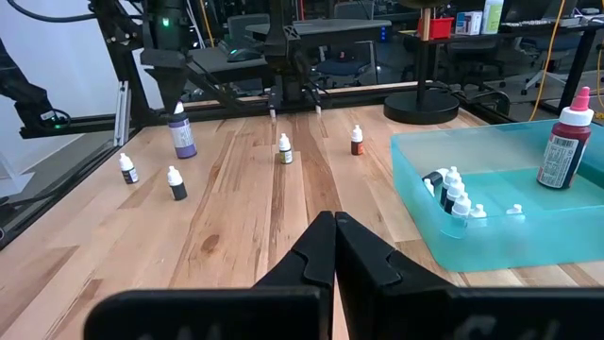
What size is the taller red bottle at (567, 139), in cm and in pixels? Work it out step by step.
Actual size ~ 11.9 cm
Opposite edges: (550, 187), (587, 87)
Size in the image = sqrt((587 - 550)**2 + (187 - 87)**2) = 107 px
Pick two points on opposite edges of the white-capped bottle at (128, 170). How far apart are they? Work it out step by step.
Actual size ~ 4.8 cm
Opposite edges: (122, 153), (132, 182)
Size in the image = sqrt((132 - 122)**2 + (182 - 153)**2) = 31 px
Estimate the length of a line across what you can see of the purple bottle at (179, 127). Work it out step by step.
Actual size ~ 8.5 cm
Opposite edges: (174, 109), (188, 157)
Size in the image = sqrt((188 - 174)**2 + (157 - 109)**2) = 50 px
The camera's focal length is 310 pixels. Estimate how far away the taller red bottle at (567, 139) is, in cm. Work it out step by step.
Distance = focal length * actual size / size in the image = 310 * 11.9 / 107 = 34.5 cm
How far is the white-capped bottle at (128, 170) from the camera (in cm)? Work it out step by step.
Distance = focal length * actual size / size in the image = 310 * 4.8 / 31 = 48.0 cm
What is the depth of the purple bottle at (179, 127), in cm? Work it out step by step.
Distance = focal length * actual size / size in the image = 310 * 8.5 / 50 = 52.7 cm
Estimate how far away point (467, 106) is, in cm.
65.3
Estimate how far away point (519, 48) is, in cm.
323.1
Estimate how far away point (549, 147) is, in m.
0.37
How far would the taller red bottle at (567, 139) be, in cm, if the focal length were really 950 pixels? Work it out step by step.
Distance = focal length * actual size / size in the image = 950 * 11.9 / 107 = 105.7 cm
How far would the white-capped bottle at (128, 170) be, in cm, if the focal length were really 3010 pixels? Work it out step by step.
Distance = focal length * actual size / size in the image = 3010 * 4.8 / 31 = 466.1 cm
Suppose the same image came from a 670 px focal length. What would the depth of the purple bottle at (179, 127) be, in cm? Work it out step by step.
Distance = focal length * actual size / size in the image = 670 * 8.5 / 50 = 113.9 cm
